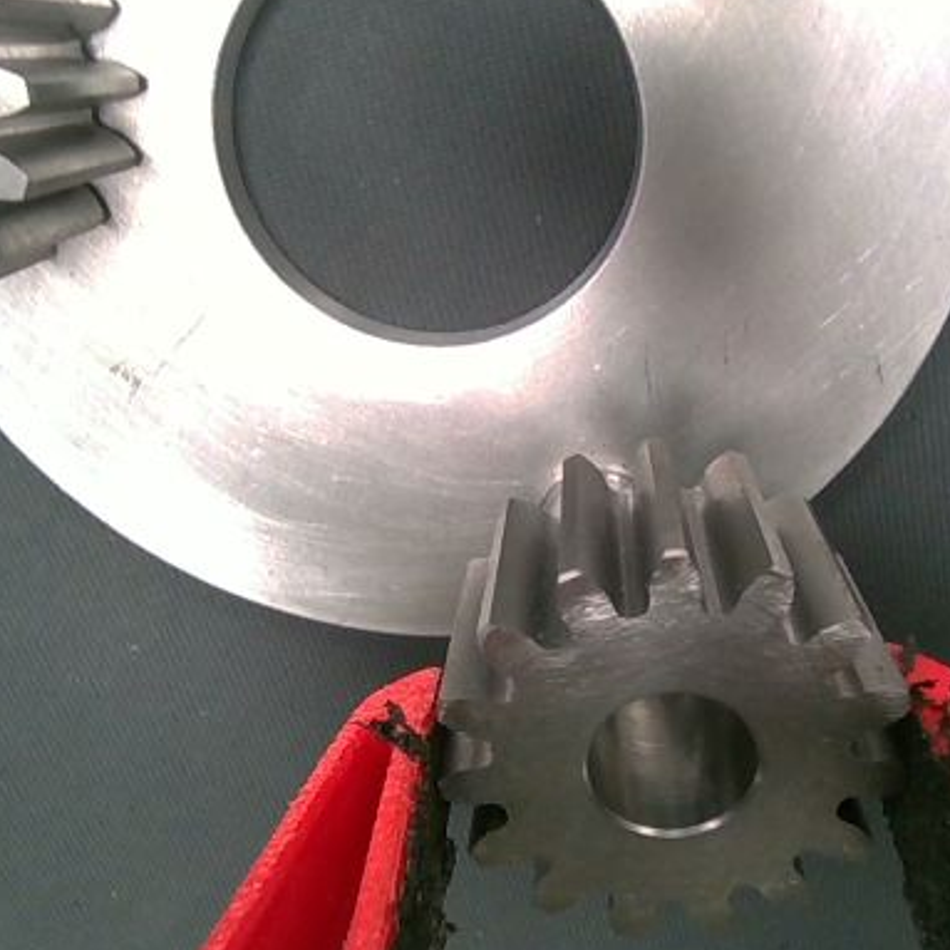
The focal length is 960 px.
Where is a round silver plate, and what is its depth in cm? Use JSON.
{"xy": [313, 457], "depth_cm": 12.7}
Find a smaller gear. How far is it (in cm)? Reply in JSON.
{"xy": [673, 680], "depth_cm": 7.9}
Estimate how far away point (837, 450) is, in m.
0.129
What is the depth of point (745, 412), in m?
0.126
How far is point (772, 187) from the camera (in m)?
0.116
